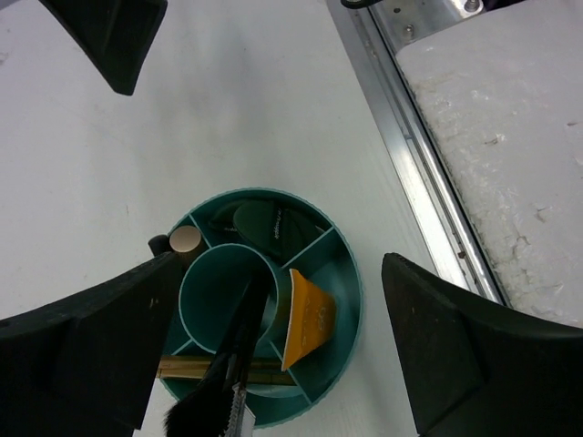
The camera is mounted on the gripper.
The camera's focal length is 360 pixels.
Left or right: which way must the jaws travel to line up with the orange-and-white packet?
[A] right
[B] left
[A] right
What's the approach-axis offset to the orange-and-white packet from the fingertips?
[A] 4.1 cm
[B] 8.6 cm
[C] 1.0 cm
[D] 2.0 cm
[C] 1.0 cm
